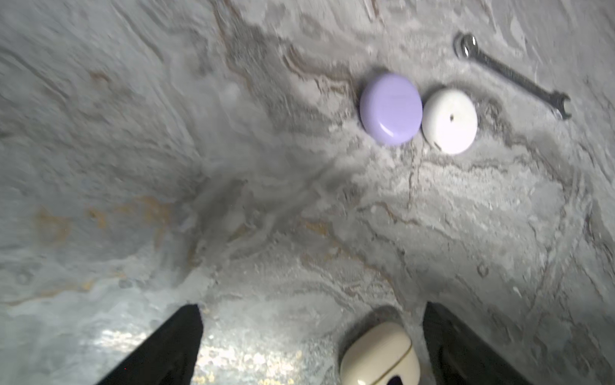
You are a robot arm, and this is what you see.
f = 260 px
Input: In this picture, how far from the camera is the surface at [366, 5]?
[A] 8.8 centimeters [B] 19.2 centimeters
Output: B
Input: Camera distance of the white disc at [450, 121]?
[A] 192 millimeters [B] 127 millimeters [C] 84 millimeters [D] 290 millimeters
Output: A
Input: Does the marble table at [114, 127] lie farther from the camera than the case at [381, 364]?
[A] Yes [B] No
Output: B
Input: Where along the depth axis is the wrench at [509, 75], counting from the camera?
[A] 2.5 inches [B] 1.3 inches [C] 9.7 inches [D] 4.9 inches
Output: C
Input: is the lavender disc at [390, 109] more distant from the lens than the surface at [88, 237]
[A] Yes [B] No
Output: A
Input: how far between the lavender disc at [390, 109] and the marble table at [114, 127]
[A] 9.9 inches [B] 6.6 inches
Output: B
